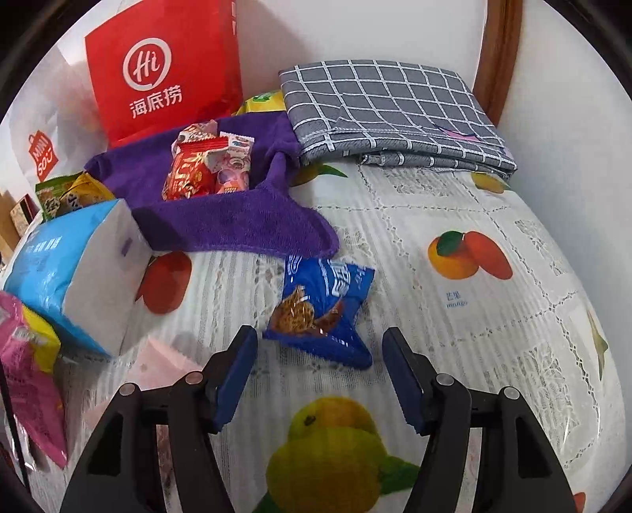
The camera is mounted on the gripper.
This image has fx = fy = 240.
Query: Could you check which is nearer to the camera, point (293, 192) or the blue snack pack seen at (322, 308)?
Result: The blue snack pack seen at (322, 308) is in front.
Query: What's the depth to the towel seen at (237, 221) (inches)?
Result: I'd estimate 5.7 in.
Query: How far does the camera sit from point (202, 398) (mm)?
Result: The camera is 65 mm from point (202, 398).
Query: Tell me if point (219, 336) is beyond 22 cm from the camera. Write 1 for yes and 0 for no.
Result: 0
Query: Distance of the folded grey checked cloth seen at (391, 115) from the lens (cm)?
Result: Its depth is about 26.5 cm.
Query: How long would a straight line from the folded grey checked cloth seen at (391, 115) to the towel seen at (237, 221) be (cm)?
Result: Around 25.5 cm.
